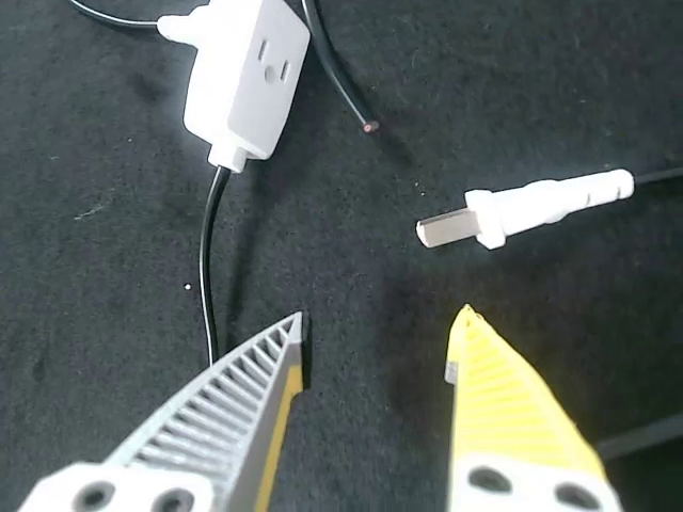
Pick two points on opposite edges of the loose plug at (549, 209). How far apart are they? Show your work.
Physical size ≈ 5.6 cm
Edges: (416, 229), (625, 199)
Apparent size = √((625 − 416)² + (229 − 199)²) = 211 px
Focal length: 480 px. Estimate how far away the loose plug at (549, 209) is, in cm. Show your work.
Distance from the camera = focal length × physical size ÷ apparent size = 480 × 5.6 ÷ 211 = 12.7 cm
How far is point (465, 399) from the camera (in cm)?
10.2
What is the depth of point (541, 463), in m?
0.08
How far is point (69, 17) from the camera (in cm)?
22.1
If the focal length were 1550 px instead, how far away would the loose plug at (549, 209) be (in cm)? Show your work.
Distance from the camera = focal length × physical size ÷ apparent size = 1550 × 5.6 ÷ 211 = 41.1 cm
